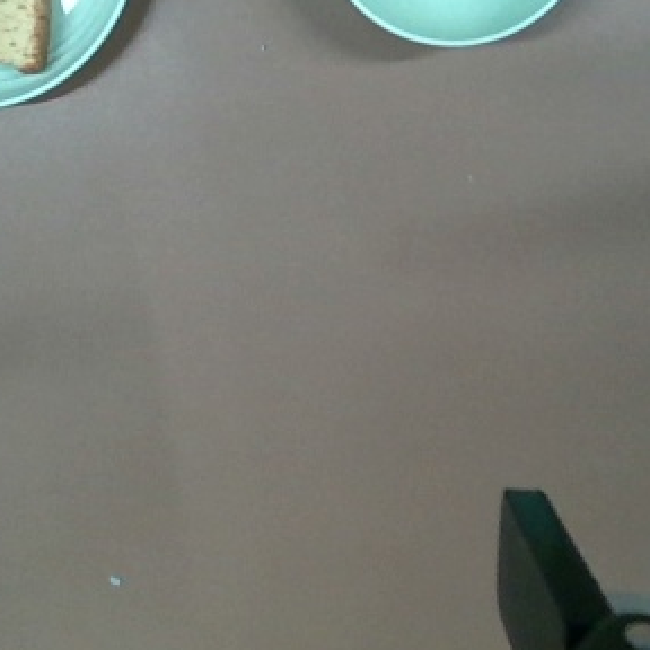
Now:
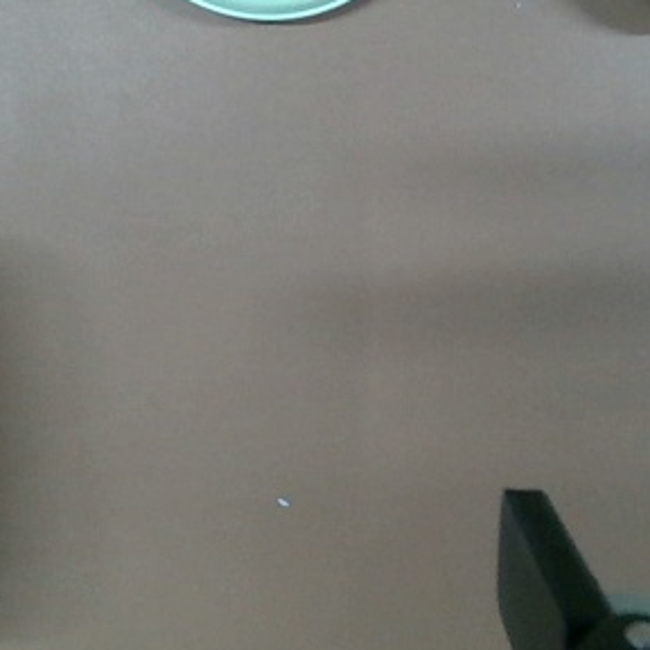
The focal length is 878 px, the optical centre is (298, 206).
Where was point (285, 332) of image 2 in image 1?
[85, 413]
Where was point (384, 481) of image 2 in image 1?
[212, 551]
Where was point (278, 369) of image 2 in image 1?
[85, 449]
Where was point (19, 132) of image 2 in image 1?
out of view
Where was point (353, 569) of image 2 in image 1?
[197, 639]
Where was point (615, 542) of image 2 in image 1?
[464, 591]
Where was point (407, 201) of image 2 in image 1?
[183, 267]
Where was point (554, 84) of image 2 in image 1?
[316, 126]
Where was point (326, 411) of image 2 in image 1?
[140, 487]
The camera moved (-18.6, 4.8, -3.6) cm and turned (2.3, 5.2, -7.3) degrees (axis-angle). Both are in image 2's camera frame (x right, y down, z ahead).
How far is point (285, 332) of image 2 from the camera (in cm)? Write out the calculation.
Match in image 1: (85, 413)
Lens distortion: small
Without the rotation = (85, 413) rotated by (-2.3, -5.2, 7.3) degrees = (-32, 422)
Disparity in x = -32 - 285 = -317 px
Pixels from centre = -32 - 298 = -330 px
Depth = (focal length * move right - pixels from centre * move ahead) / disparity = (878 * (-18.6) - (-330) * (-3.6)) / (-317) = (-16330.8 - 1188) / (-317) = -17518.8 / (-317) = 55.3 cm
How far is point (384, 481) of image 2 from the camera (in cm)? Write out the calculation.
Match in image 1: (212, 551)
Lens distortion: small
Without the rotation = (212, 551) rotated by (-2.3, -5.2, 7.3) degrees = (82, 579)
Disparity in x = 82 - 384 = -302 px
Pixels from centre = 82 - 298 = -216 px
Depth = (focal length * move right - pixels from centre * move ahead) / disparity = (878 * (-18.6) - (-216) * (-3.6)) / (-302) = (-16330.8 - 777.6) / (-302) = -17108.4 / (-302) = 56.7 cm
